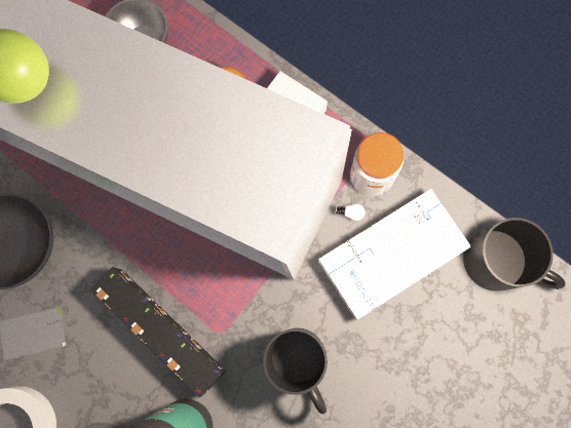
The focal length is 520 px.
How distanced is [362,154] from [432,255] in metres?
0.17

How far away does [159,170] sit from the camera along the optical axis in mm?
558

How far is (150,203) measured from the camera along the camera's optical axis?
76.0 cm

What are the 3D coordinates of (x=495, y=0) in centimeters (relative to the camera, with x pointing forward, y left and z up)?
(173.9, -70.3, 71.5)

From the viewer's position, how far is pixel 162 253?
2.466 ft

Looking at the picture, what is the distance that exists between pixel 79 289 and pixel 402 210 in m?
0.46

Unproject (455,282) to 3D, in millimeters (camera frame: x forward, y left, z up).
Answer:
(722, -238, -96)

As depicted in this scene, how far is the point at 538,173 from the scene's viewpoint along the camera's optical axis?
161.0 centimetres

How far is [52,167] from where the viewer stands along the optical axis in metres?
0.79

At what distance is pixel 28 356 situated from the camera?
732 millimetres

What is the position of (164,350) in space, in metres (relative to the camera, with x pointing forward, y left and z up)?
(0.685, 0.157, -0.178)

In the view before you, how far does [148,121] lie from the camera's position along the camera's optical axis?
0.57 meters

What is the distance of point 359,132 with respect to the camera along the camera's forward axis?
0.77 meters

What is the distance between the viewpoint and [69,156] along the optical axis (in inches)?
22.32
